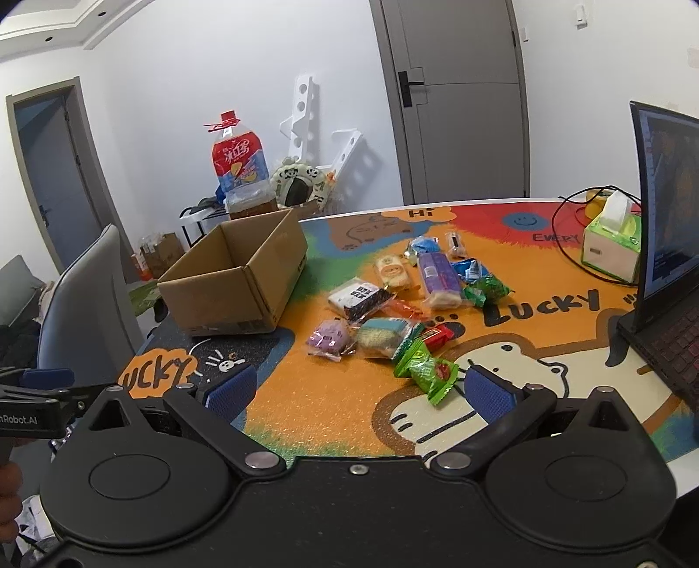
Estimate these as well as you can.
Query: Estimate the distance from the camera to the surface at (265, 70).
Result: Roughly 171 cm
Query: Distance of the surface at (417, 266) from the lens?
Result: Roughly 49 cm
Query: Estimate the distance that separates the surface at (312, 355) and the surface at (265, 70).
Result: Roughly 207 cm
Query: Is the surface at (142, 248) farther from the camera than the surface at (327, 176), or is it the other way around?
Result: The surface at (142, 248)
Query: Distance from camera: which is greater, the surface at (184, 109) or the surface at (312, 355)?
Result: The surface at (184, 109)
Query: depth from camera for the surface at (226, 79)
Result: Roughly 175 cm
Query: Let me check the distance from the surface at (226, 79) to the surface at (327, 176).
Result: Roughly 104 cm
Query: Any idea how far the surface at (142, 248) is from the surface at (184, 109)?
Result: Roughly 124 cm
